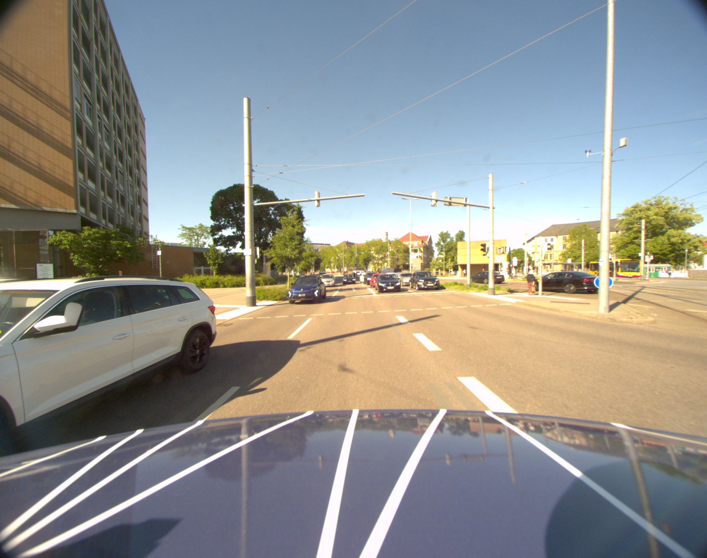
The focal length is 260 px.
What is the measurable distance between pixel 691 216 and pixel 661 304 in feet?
296

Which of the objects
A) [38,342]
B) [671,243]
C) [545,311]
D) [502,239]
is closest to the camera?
[38,342]

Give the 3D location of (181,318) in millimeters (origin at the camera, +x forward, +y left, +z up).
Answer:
(4252, 2805, -649)

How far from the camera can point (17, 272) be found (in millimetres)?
23368

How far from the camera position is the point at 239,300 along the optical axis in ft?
55.0

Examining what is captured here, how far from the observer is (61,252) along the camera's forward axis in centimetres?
2734

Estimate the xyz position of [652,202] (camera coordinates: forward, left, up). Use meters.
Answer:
(67.34, -78.97, 20.20)

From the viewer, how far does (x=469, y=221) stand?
2149 cm

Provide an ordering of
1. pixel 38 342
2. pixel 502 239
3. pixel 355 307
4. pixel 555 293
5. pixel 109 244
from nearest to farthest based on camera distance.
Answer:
1. pixel 38 342
2. pixel 355 307
3. pixel 555 293
4. pixel 109 244
5. pixel 502 239

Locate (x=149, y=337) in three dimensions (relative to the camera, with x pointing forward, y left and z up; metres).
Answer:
(3.56, 2.78, -0.81)

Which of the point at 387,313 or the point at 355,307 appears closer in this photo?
the point at 387,313

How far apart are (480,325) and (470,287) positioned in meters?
14.9

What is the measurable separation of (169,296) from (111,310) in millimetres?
1112

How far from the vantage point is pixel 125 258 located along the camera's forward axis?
3027cm

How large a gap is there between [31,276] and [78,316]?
38.2 m

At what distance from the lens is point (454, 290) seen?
19.6 metres

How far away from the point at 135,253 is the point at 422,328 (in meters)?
31.1

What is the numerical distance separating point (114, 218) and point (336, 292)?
120 feet

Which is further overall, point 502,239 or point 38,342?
point 502,239

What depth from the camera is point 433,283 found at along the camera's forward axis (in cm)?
2036

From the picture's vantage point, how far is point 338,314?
11.3 metres

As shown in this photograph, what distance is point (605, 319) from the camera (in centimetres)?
756

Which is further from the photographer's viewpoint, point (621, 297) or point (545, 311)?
point (621, 297)
